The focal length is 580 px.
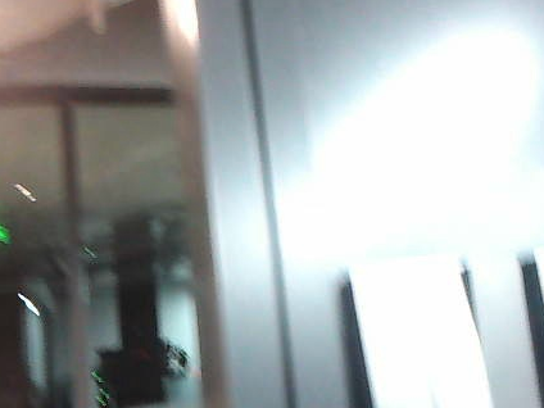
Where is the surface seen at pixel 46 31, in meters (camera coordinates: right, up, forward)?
(-0.768, 0.587, 2.083)

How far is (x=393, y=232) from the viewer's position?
276 mm

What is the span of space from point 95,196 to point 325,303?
7.071ft

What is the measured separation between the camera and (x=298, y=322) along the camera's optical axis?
246mm

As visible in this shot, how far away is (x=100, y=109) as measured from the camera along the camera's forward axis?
93.48 inches

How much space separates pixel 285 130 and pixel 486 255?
118 millimetres

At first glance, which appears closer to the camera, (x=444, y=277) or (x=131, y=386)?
(x=444, y=277)

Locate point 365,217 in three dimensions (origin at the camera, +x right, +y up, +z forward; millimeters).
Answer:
(44, -6, 274)

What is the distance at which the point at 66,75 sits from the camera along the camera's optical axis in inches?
84.70

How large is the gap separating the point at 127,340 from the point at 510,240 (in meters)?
2.070

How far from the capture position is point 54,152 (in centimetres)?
229.4

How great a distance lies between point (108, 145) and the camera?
2.349 m

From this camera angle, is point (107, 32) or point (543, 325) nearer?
point (543, 325)

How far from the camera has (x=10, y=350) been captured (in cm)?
216.7

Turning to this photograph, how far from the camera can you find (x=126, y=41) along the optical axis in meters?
2.125

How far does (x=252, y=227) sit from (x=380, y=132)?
8.7 centimetres
